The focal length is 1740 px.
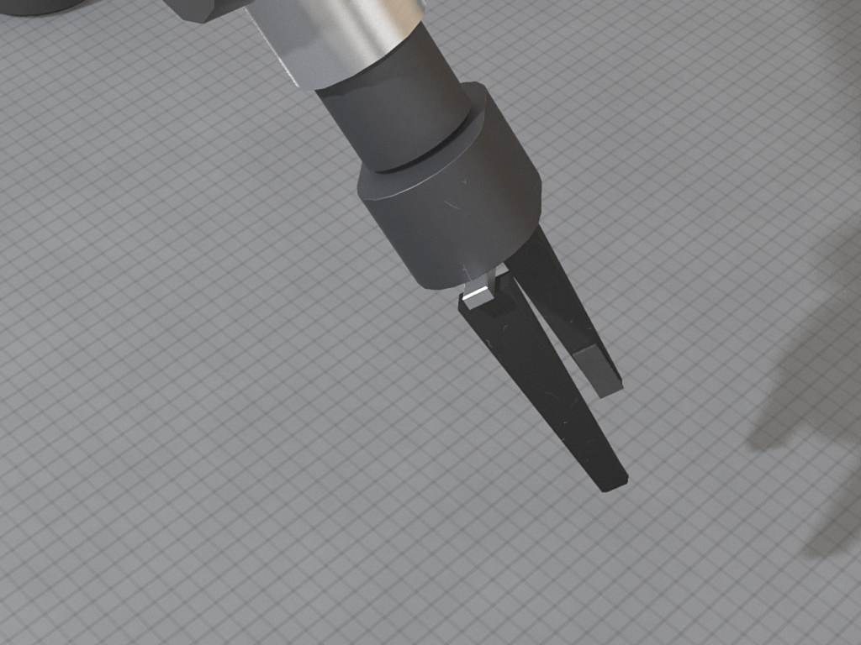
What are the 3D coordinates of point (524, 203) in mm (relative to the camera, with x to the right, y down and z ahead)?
(35, -45, 654)

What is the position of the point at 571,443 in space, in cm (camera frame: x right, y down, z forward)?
(5.6, 4.8, 68.8)

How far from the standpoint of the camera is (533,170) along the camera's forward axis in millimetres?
683

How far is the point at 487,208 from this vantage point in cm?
64.1

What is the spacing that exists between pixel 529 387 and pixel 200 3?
0.193 metres

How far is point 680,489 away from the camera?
0.816 meters

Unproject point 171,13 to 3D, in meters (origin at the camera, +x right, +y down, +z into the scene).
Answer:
(-0.159, -0.190, 1.066)

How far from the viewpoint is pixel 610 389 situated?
0.759m

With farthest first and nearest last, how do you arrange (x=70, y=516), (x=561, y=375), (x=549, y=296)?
(x=70, y=516)
(x=549, y=296)
(x=561, y=375)

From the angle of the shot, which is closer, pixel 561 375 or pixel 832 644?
pixel 561 375

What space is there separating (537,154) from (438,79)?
0.340m

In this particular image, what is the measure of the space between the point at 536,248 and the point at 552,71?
12.70 inches

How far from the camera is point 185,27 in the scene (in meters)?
1.057

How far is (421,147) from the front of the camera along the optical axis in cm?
64.2

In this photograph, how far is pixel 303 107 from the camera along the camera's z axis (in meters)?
1.005

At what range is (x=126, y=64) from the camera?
103.3 cm

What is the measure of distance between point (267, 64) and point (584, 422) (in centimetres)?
42.9

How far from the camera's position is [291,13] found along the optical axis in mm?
614

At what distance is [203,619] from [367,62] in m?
0.279

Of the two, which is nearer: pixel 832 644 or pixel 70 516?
pixel 832 644

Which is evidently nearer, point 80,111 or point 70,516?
point 70,516

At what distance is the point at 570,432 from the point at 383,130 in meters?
0.142

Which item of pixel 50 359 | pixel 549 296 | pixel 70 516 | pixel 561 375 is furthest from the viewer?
pixel 50 359
